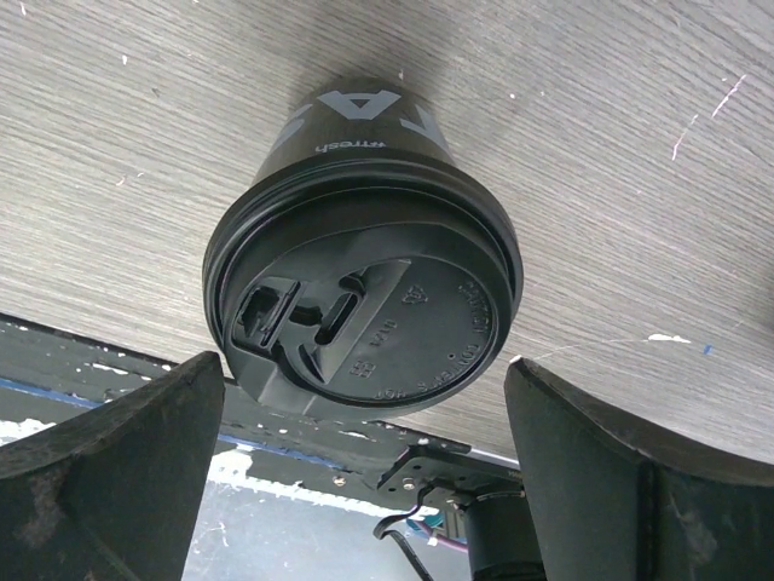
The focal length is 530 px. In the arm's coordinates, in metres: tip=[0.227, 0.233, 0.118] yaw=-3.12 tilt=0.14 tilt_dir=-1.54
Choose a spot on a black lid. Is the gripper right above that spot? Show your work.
Black lid: at (363, 269)
Spot straight below the gripper: (362, 357)
Offset right in the image ~ 0.001 m
Offset up in the image ~ 0.033 m
Image right, in the arm's axes = (cos(yaw), sin(yaw)) = (cos(-3.12), sin(-3.12)) = (-1.000, -0.022)
Image up, in the arm's axes = (-sin(yaw), cos(yaw)) = (0.022, -1.000)
Move = offset right * image right + offset up * image up = 0.001 * (-1.000, -0.022) + 0.033 * (0.022, -1.000) = (0.000, -0.033) m
New position = tip + move = (0.227, 0.233) + (0.000, -0.033) = (0.227, 0.200) m
Distance to move = sqrt(0.000**2 + (-0.033)**2) = 0.033 m
Lined up (within 0.02 m)? 0.033 >= 0.02, so no
